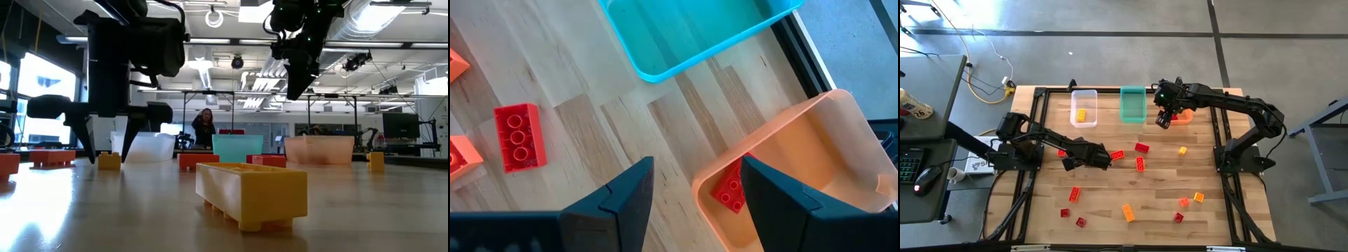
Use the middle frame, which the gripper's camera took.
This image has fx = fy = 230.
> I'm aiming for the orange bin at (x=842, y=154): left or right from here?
right
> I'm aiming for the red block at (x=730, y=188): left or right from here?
right
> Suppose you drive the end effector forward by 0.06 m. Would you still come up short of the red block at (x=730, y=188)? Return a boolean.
true
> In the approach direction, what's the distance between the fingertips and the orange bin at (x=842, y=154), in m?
0.149
